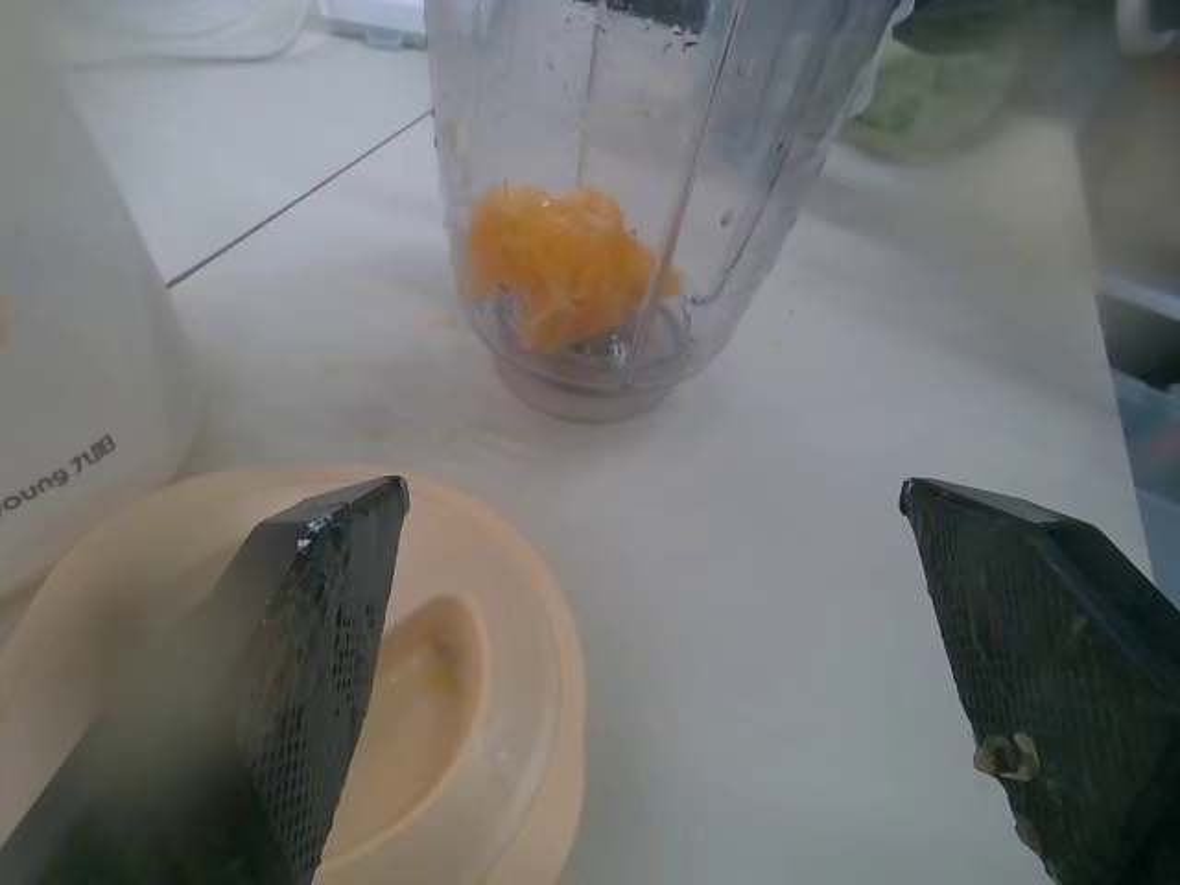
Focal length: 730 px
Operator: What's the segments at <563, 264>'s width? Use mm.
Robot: About 52 mm.
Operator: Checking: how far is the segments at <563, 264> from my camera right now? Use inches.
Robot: About 7.8 in.
